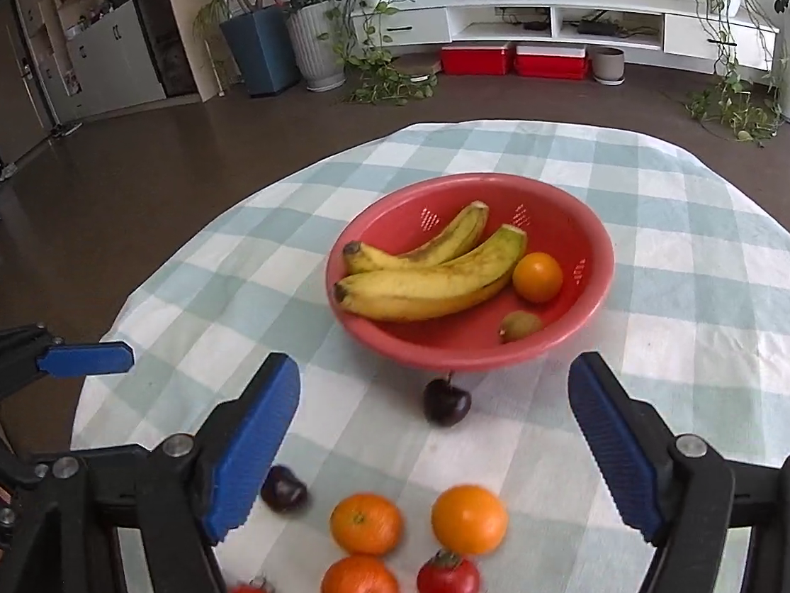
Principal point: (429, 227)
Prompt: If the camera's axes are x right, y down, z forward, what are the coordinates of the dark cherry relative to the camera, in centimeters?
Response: 0.8, 9.2, 24.2

